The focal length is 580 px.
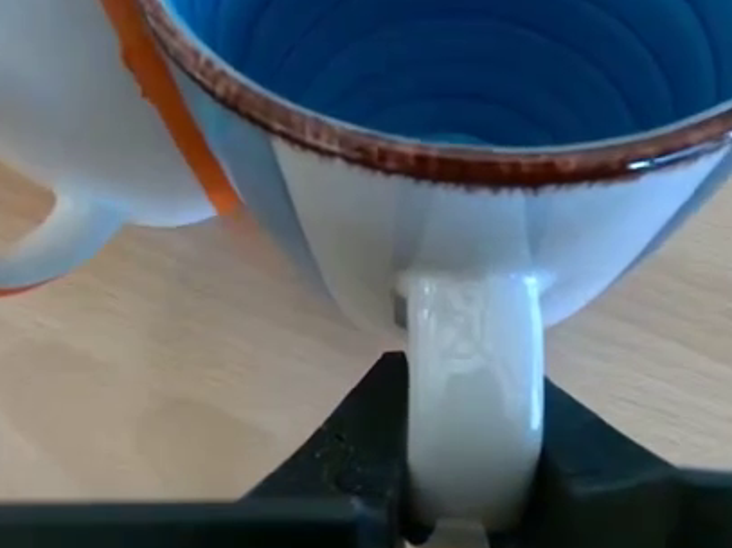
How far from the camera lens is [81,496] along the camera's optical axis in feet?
0.460

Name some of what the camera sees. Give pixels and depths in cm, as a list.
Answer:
- dark blue mug [522, 65]: 13.1 cm
- orange mug [18, 121]: 10.3 cm

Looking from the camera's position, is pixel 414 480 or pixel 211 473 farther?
pixel 211 473

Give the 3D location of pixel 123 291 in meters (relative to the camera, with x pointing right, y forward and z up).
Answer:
(-0.067, 0.164, -0.005)

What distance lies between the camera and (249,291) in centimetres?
16.6

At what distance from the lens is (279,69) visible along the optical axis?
0.396 feet

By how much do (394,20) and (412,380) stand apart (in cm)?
8.8

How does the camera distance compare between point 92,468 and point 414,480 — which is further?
point 92,468

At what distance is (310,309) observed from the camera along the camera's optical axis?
0.163 metres

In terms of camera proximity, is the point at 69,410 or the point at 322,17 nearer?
the point at 322,17

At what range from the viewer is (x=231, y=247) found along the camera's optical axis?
6.79 inches

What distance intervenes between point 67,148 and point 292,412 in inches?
3.18

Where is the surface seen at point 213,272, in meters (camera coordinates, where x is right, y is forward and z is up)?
(-0.044, 0.169, 0.001)

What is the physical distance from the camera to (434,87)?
13.9 cm

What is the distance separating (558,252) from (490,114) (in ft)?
0.258

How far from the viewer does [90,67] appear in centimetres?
9.7

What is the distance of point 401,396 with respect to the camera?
0.084 m
